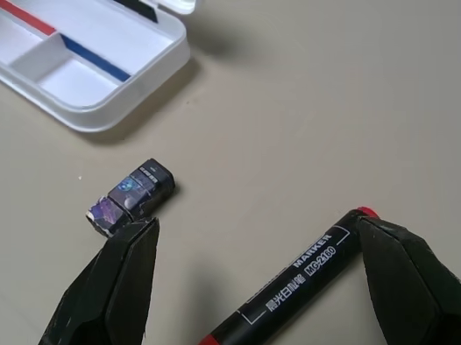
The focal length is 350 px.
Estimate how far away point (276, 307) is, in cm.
14.2
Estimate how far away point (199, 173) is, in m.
0.184
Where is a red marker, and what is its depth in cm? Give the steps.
Location: (294, 284)
Endpoints: (286, 268), (312, 297)
Size in pixels = √((312 - 286)² + (297 - 268)²) = 39 px
True size ≈ 1.7 cm
Distance from the camera = focal length · true size / size in pixels = 350 · 1.7 / 39 = 15.3 cm
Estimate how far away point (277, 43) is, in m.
0.229
